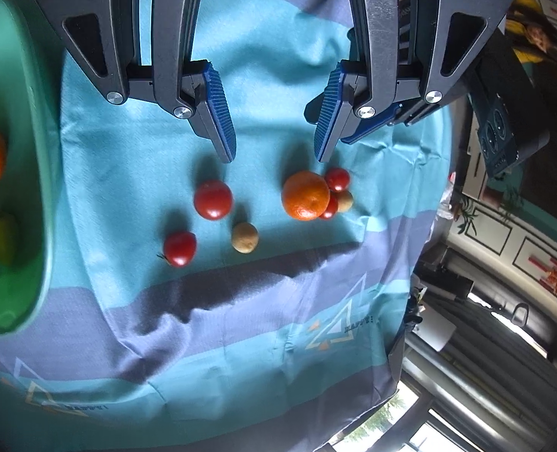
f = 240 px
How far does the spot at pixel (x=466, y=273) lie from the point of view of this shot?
173.1 cm
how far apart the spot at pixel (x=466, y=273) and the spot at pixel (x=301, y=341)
224.1 cm
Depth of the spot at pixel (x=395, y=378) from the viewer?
50.4 cm
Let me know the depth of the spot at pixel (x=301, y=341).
41.1 cm
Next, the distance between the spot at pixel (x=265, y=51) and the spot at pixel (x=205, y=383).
44.1 cm
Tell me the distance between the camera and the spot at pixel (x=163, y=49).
4.6 cm
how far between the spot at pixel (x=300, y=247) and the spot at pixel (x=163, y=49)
23.5 cm
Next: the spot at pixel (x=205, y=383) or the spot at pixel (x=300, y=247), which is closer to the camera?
the spot at pixel (x=300, y=247)
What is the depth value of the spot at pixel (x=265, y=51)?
14.7 cm
